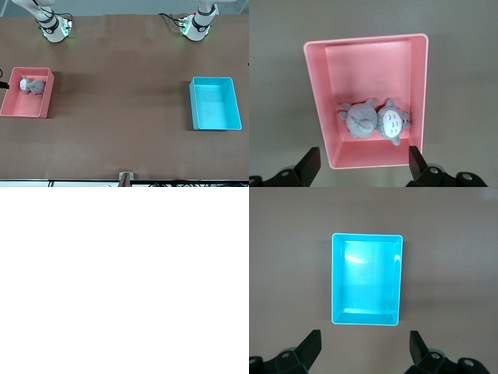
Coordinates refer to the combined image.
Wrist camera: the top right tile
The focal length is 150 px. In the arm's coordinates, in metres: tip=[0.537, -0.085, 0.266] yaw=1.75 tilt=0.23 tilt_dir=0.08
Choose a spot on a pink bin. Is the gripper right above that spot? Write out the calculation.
Pink bin: at (366, 66)
Where the gripper would land: (371, 83)
Offset right in the image ≈ -0.013 m
Offset up in the image ≈ 0.046 m
Image right, in the arm's axes = (cos(yaw), sin(yaw)) = (cos(1.75), sin(1.75)) = (-0.178, 0.984)
Image up, in the arm's axes = (-sin(yaw), cos(yaw)) = (-0.984, -0.178)
Move = offset right × image right + offset up × image up = -0.013 × (-0.178, 0.984) + 0.046 × (-0.984, -0.178) = (-0.043, -0.021) m
Target = tip + move = (0.537, -0.085) + (-0.043, -0.021) = (0.494, -0.106) m
Length of the move = √((-0.043)² + (-0.021)²) = 0.048 m
Lined up (within 0.02 m)? 0.048 ≥ 0.02, so no
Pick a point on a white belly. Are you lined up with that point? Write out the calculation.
White belly: at (391, 121)
Where the gripper would land: (371, 83)
Offset right in the image ≈ 0.052 m
Offset up in the image ≈ -0.083 m
Image right, in the arm's axes = (cos(yaw), sin(yaw)) = (cos(1.75), sin(1.75)) = (-0.178, 0.984)
Image up, in the arm's axes = (-sin(yaw), cos(yaw)) = (-0.984, -0.178)
Move = offset right × image right + offset up × image up = 0.052 × (-0.178, 0.984) + (-0.083) × (-0.984, -0.178) = (0.072, 0.066) m
Target = tip + move = (0.537, -0.085) + (0.072, 0.066) = (0.609, -0.019) m
Length of the move = √(0.072² + 0.066²) = 0.098 m
Lined up (within 0.02 m)? 0.098 ≥ 0.02, so no
